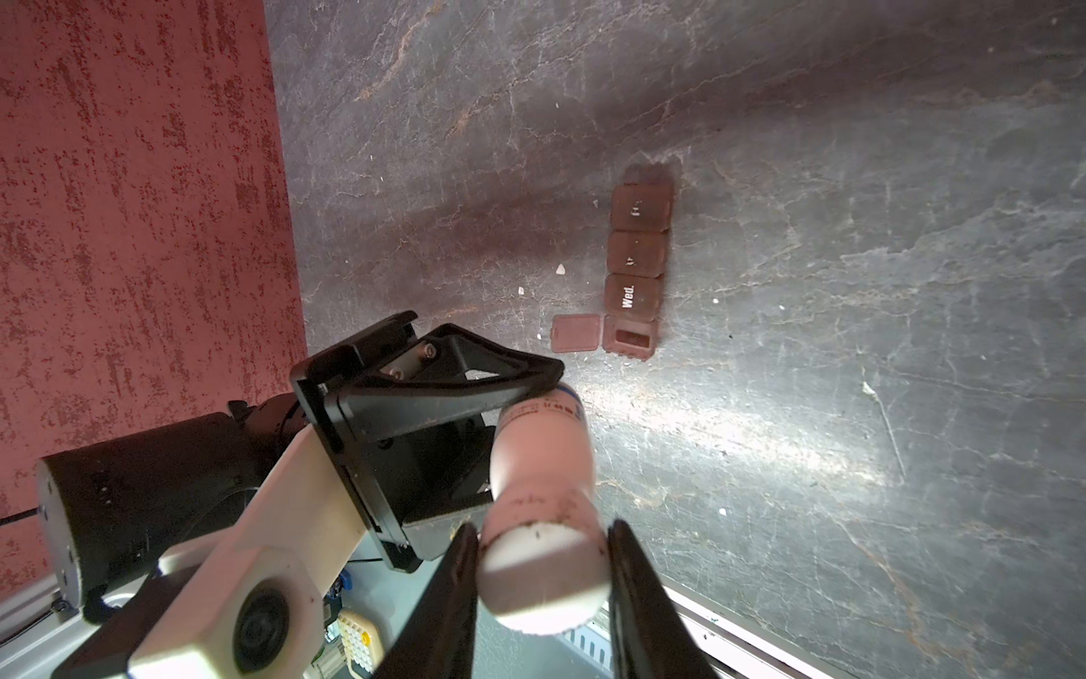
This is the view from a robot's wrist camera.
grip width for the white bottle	2.5 cm
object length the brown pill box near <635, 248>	4.1 cm
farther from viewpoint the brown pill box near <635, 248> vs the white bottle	The brown pill box
